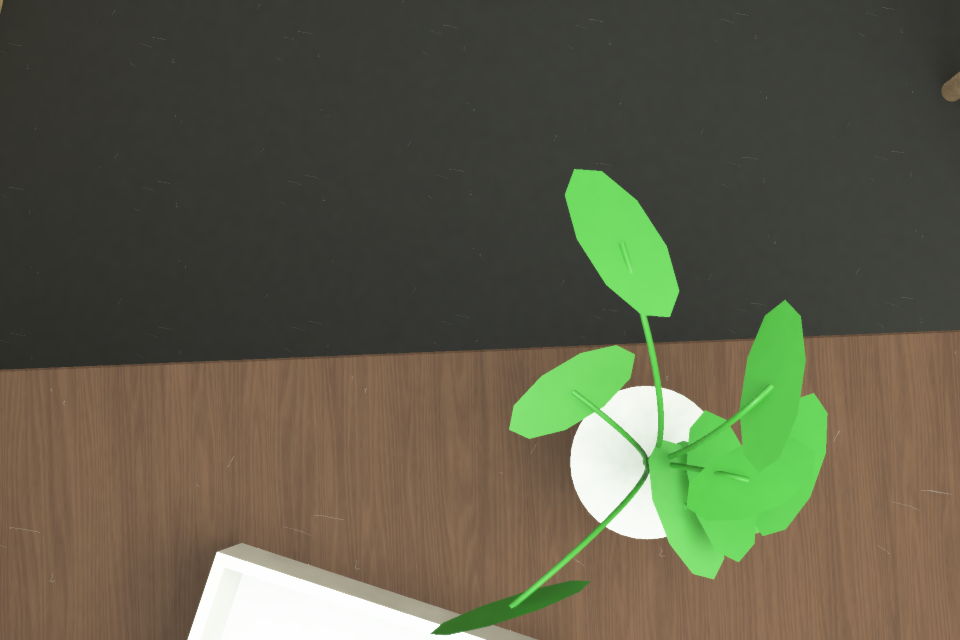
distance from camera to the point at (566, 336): 203 cm
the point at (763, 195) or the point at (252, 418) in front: the point at (252, 418)
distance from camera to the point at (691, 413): 120 cm
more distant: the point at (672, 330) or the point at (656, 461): the point at (672, 330)
